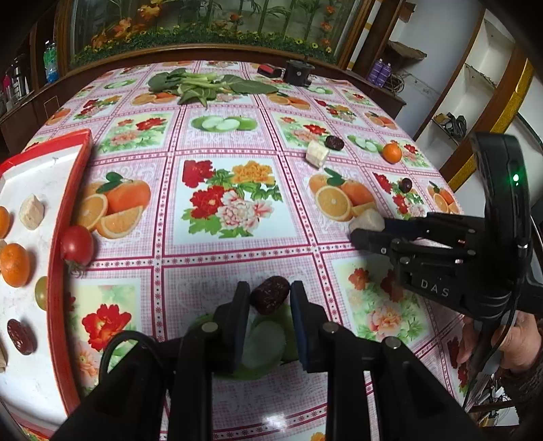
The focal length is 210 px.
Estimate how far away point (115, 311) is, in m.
0.105
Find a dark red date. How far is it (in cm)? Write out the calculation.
Position in the image: (270, 294)
Edges: (255, 309), (286, 279)
Size in pixels = √((286 - 255)² + (309 - 279)²) = 43 px
Real size ≈ 2.6 cm
Distance from the camera = focal length × real size / size in pixels = 210 × 2.6 / 43 = 12.7 cm
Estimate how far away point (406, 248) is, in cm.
12.5
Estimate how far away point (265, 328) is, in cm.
12.6
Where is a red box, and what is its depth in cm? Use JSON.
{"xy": [270, 70], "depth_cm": 39.7}
